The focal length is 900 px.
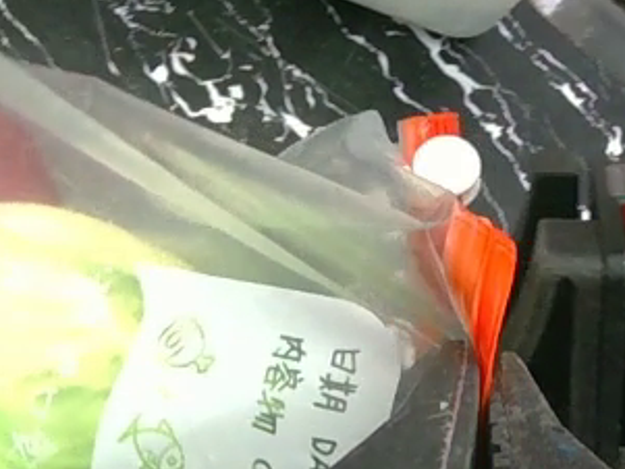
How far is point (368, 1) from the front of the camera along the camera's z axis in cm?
46.1

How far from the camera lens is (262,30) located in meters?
0.452

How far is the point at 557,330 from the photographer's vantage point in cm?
16.2

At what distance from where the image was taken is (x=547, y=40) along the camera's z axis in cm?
51.8

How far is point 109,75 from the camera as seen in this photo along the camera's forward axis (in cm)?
41.3

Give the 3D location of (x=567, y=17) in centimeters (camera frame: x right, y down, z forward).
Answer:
(4.8, -4.1, 16.3)

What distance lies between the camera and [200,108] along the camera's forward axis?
16.60 inches

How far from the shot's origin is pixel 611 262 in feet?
0.515

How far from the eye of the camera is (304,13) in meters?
0.465

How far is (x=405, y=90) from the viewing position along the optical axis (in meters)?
0.465
